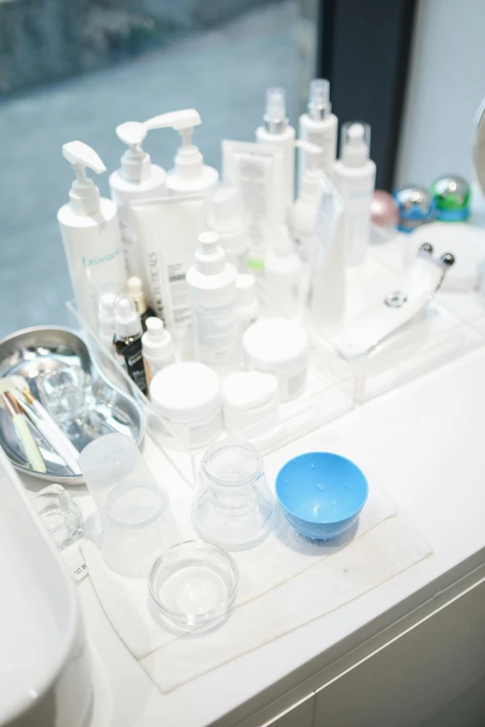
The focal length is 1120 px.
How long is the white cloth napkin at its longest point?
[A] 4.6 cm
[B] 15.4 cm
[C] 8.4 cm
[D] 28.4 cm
[D] 28.4 cm
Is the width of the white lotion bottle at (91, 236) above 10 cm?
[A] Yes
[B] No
[B] No
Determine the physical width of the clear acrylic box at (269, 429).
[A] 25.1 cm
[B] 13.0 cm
[A] 25.1 cm
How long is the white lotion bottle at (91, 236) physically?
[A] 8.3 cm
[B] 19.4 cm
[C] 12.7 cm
[B] 19.4 cm
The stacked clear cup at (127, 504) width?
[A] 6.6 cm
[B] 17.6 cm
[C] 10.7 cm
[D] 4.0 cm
[A] 6.6 cm
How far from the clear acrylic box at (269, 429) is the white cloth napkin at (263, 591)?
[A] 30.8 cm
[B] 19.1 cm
[B] 19.1 cm
